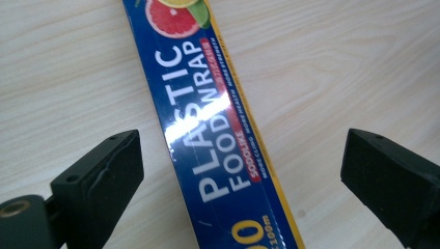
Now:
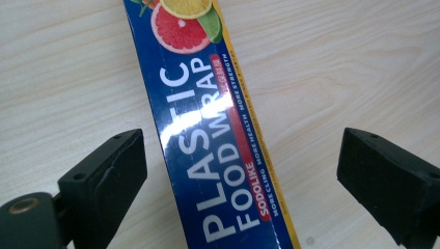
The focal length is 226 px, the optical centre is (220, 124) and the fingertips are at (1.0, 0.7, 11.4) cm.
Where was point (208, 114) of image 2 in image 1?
[200, 90]
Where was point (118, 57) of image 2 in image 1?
[116, 50]
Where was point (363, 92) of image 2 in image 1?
[345, 77]
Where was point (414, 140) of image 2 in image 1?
[394, 120]
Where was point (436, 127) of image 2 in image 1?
[413, 107]
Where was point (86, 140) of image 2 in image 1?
[88, 126]
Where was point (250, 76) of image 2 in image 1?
[239, 64]
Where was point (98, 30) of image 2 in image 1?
[96, 26]
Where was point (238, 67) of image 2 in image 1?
[225, 50]
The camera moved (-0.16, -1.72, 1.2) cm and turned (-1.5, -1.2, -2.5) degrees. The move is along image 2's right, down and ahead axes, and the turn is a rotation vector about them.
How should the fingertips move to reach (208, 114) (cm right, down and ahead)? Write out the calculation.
In image 1: (200, 90)
Lens distortion: small
Without the rotation = (200, 90) rotated by (1.5, 1.2, 2.5) degrees = (206, 83)
Shift in y = 83 - 114 = -31 px
Pixels from centre = 83 - 124 = -41 px
Depth = (focal length * move down - pixels from centre * move ahead) / shift = (226 * (-1.72) - (-41) * 1.2) / (-31) = (-388.72 - (-49.2)) / (-31) = -339.52 / (-31) = 11.0 cm
Right of the camera = (x - centre x) * depth / focal length = (208 - 220) * 11.0 / 226 = -0.6 cm
Down from the camera = (y - centre y) * depth / focal length = (114 - 124) * 11.0 / 226 = -0.5 cm
From the fingertips = (right, down, depth) - fingertips = (-0.6, -0.5, 11.0) - (1.0, 0.7, 11.4) = (-1.6, -1.2, -0.4) cm
Between the fingers? maybe
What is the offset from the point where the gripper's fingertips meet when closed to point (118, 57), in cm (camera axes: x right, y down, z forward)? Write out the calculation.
In image 1: (116, 50)
Lens distortion: small
Without the rotation = (116, 50) rotated by (1.5, 1.2, 2.5) degrees = (124, 40)
Shift in y = 40 - 57 = -17 px
Pixels from centre = 40 - 124 = -84 px
Depth = (focal length * move down - pixels from centre * move ahead) / shift = (226 * (-1.72) - (-84) * 1.2) / (-17) = (-388.72 - (-100.8)) / (-17) = -287.92 / (-17) = 16.9 cm
Right of the camera = (x - centre x) * depth / focal length = (118 - 220) * 16.9 / 226 = -7.6 cm
Down from the camera = (y - centre y) * depth / focal length = (57 - 124) * 16.9 / 226 = -5.0 cm
From the fingertips = (right, down, depth) - fingertips = (-7.6, -5.0, 16.9) - (1.0, 0.7, 11.4) = (-8.6, -5.7, 5.5) cm
Between the fingers? no
